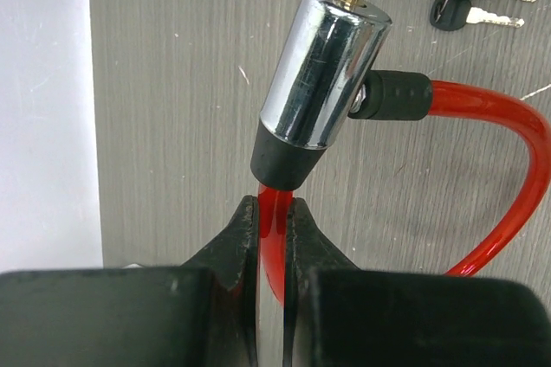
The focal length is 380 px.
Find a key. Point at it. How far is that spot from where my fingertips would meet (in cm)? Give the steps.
Where the fingertips would meet: pixel (269, 206), depth: about 14.9 cm
Key: pixel (460, 14), depth: about 27.5 cm
Ahead = object depth - fingertip depth = 27.5 - 14.9 = 12.6 cm
Right of the fingertips: about 14.0 cm
Down from the fingertips: about -12.7 cm
Straight-line distance = sqrt(ahead^2 + right^2 + down^2) = sqrt(12.6^2 + 14.0^2 + (-12.7)^2) = 22.7 cm
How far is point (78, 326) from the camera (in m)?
0.032
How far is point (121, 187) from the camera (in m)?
0.616
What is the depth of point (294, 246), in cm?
9.4
